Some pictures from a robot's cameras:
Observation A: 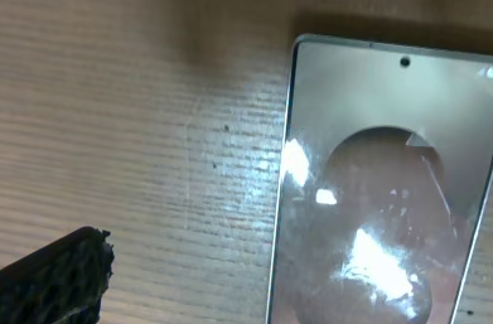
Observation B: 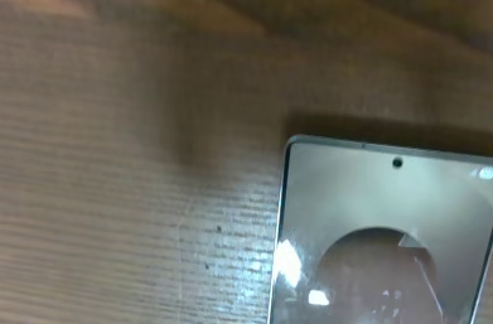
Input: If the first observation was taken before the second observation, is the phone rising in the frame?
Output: no
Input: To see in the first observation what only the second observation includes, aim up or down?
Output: up
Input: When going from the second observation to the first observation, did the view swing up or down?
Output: down
